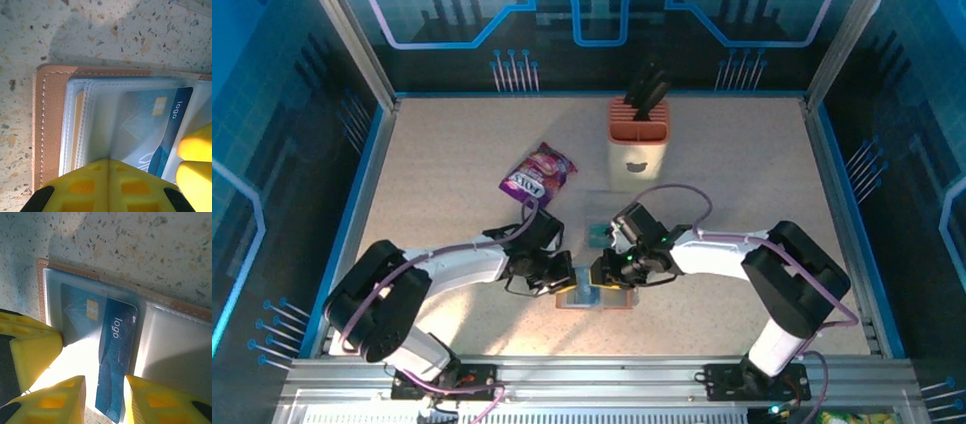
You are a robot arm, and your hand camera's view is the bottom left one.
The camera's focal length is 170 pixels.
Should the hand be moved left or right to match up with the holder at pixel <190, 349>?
Right.
